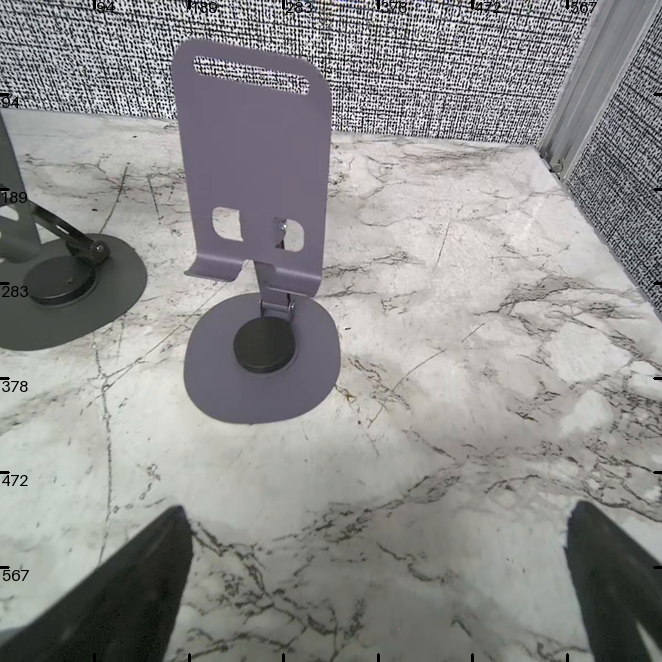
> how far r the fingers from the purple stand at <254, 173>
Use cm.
About 12.4 centimeters.
